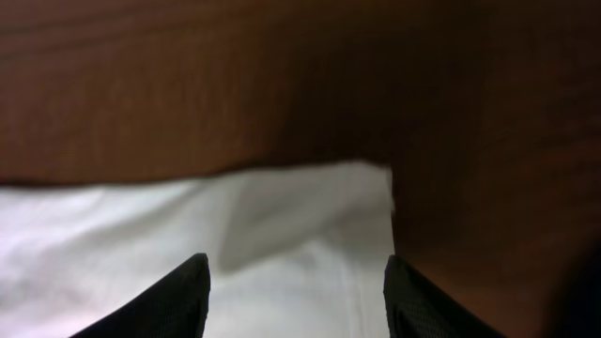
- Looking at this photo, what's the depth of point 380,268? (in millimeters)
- approx. 116 mm
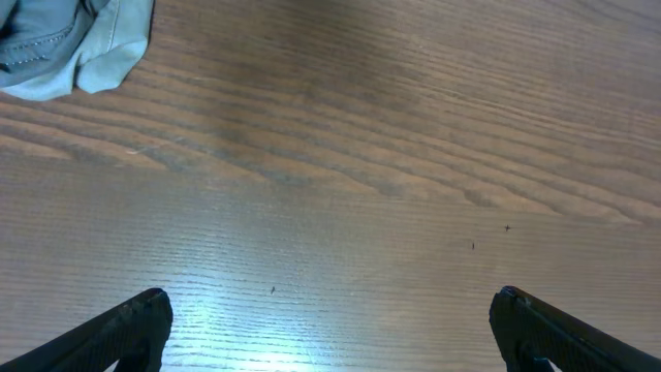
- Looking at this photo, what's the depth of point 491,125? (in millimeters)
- approx. 300 mm
